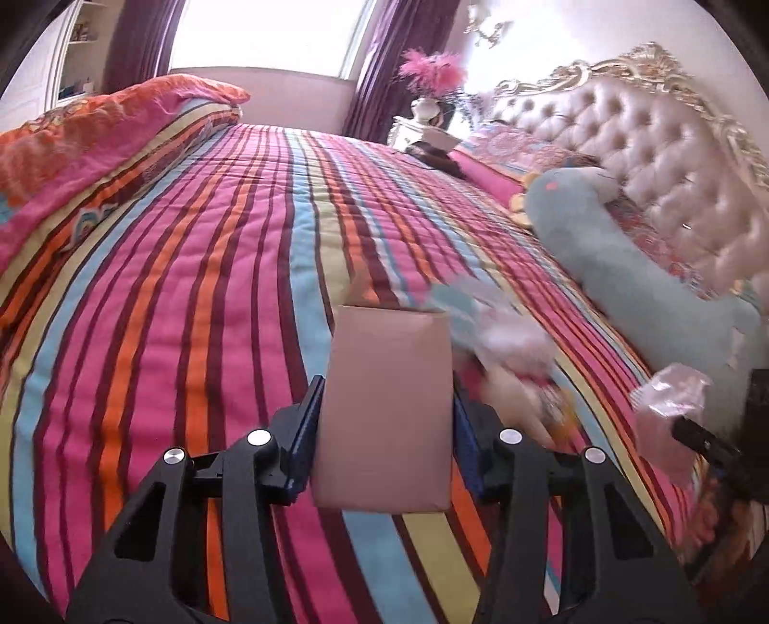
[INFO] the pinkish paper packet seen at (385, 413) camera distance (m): 0.09
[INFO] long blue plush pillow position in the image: (625, 269)
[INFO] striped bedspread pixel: (192, 269)
